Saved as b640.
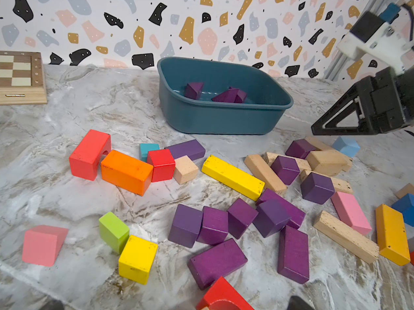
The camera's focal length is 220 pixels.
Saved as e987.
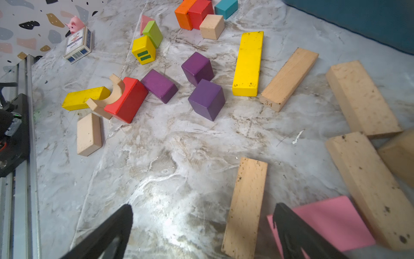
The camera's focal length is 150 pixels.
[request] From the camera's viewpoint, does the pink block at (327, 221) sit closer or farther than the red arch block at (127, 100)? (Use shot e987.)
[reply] Closer
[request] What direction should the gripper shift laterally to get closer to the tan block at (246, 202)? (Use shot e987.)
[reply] Right
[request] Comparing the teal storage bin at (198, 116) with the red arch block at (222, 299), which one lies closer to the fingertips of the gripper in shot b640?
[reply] The red arch block
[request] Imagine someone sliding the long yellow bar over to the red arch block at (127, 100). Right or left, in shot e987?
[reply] Left
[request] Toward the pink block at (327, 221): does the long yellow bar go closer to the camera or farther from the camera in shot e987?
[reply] Closer
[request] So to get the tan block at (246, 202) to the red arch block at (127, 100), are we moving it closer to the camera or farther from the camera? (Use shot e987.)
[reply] Farther
